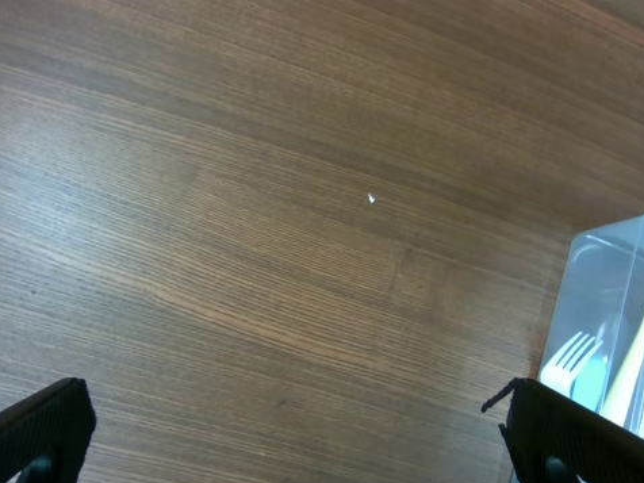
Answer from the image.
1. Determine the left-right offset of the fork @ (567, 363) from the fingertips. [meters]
0.207 m to the right
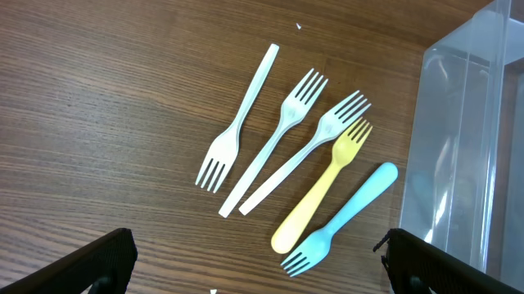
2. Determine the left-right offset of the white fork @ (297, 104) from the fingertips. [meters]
0.037 m to the right
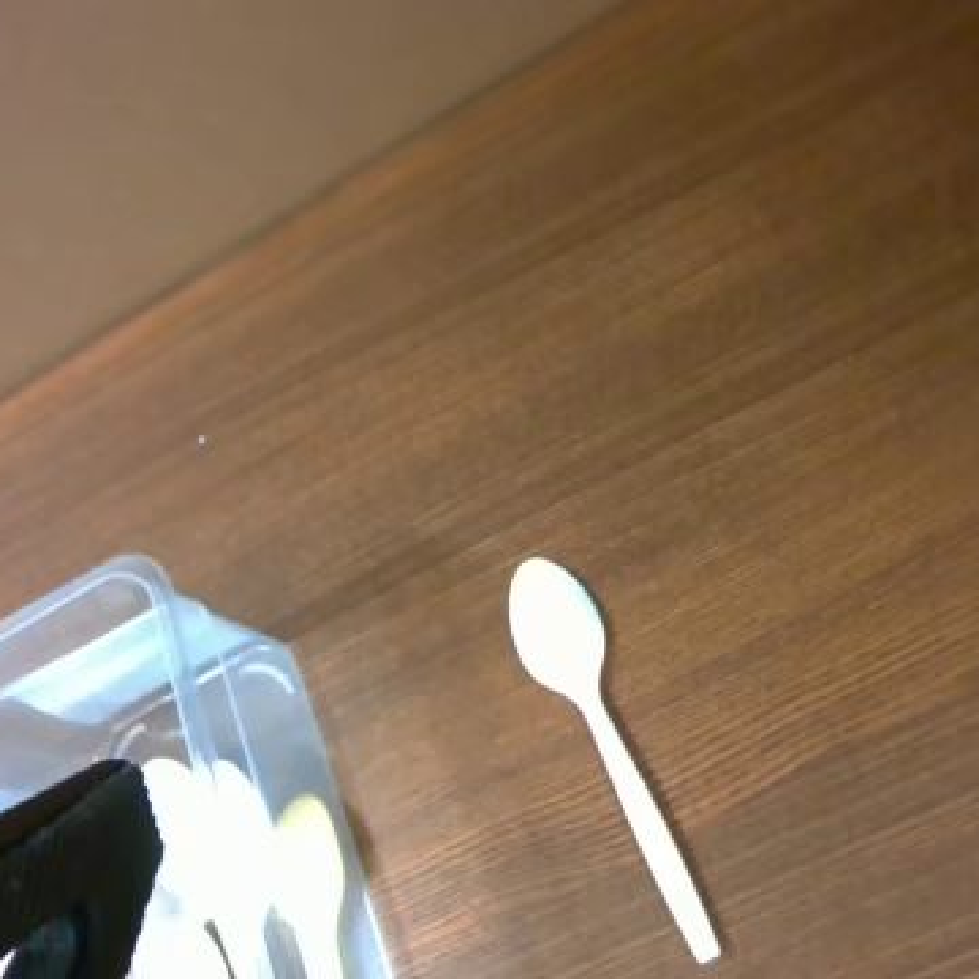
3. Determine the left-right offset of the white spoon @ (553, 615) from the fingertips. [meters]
0.013 m to the left
